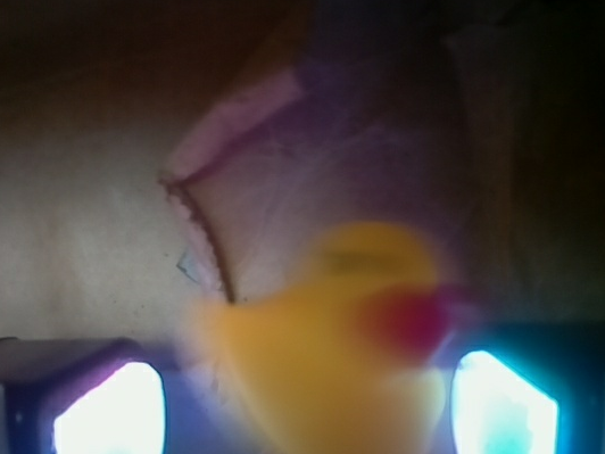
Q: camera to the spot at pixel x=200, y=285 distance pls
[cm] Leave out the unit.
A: 7.2
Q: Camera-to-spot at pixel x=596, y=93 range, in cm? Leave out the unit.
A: 7.2
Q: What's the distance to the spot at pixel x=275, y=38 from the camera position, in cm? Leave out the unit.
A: 7.7
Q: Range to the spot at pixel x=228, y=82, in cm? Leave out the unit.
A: 7.6
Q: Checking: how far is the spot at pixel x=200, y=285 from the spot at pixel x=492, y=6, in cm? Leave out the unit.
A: 8.1
